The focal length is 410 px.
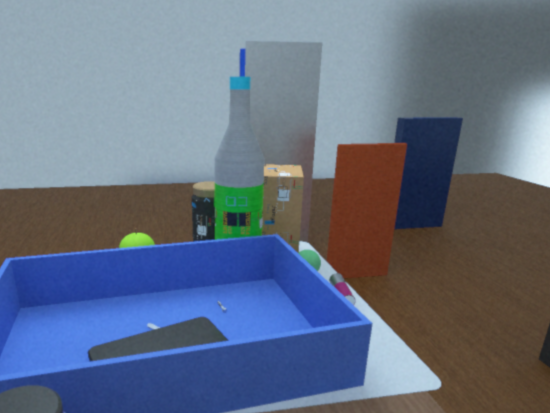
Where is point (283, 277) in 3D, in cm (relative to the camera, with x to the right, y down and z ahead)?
(1.2, 10.6, 60.8)

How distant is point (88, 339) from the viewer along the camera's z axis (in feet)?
1.529

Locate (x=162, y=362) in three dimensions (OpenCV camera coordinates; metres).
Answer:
(-0.096, 0.134, 0.338)

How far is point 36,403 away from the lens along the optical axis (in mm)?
246

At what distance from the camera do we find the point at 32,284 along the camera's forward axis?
1.710 ft

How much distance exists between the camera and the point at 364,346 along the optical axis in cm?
41.1

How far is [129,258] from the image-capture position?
560 mm

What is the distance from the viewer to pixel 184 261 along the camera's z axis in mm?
590

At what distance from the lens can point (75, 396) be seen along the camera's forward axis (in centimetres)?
31.8

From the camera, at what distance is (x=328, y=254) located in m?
2.561

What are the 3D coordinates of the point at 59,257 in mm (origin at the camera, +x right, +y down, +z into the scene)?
(-289, 69, 525)

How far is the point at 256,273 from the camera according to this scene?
638 mm

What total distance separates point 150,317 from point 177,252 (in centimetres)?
10.3
